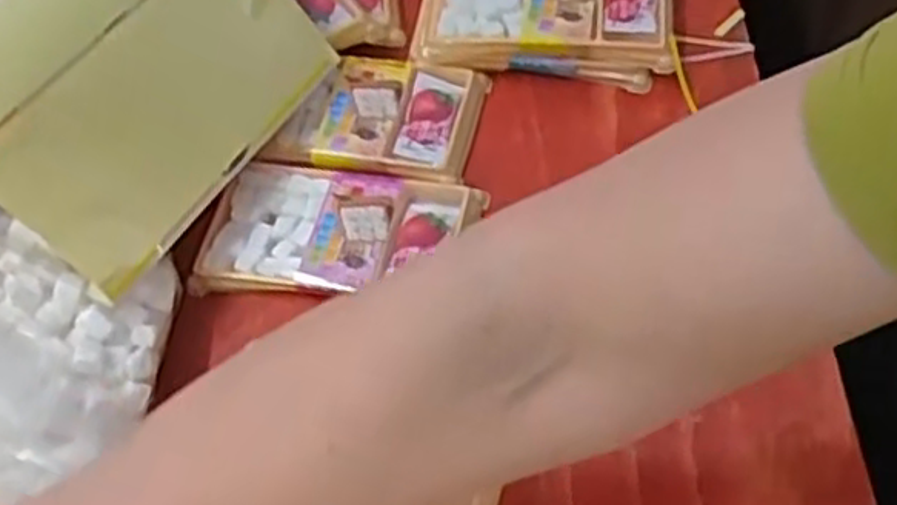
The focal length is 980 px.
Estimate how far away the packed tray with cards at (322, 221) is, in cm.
48.9
